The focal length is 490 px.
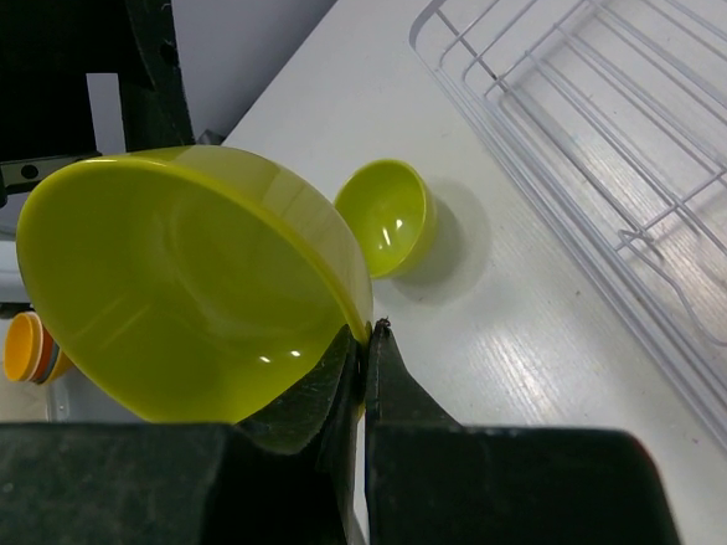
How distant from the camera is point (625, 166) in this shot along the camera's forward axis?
14.38 inches

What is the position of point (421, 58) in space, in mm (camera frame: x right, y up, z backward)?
(61, 225, -512)

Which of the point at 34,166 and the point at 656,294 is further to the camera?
the point at 656,294

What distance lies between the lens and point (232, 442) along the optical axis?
3.5cm

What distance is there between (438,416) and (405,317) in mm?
386

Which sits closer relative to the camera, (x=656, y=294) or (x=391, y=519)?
(x=391, y=519)

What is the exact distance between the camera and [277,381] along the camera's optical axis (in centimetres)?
19.1

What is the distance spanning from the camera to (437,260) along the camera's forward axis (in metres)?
0.46

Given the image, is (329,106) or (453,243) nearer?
(453,243)

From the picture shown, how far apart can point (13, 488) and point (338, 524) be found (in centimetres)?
4.7

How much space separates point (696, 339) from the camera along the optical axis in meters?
0.31

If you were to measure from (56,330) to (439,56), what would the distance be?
1.507ft

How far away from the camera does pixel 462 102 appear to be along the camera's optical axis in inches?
18.78

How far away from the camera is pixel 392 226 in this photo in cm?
47.9

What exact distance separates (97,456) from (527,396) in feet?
1.25

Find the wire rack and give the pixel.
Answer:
[623, 144]

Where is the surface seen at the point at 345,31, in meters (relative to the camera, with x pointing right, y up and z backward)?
(-0.022, 0.302, -0.614)

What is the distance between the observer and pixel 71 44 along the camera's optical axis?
196 mm
